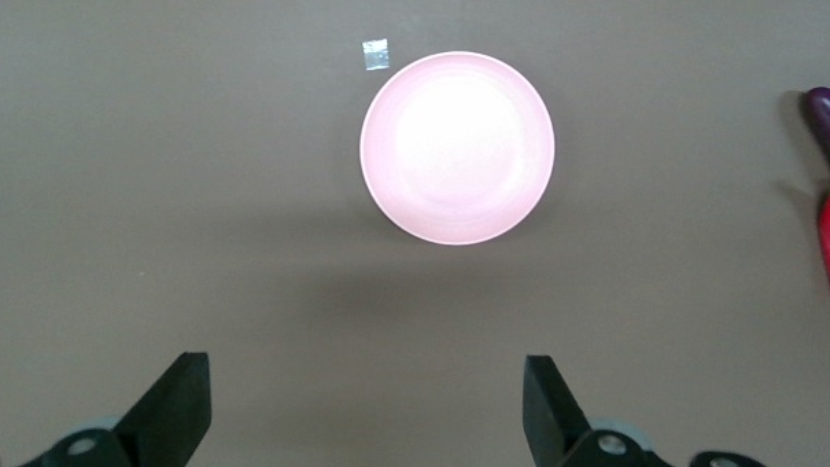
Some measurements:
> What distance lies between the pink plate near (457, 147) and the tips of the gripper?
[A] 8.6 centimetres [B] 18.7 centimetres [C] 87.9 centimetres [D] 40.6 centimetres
[D] 40.6 centimetres
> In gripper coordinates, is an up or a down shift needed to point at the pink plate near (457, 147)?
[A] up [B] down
[A] up
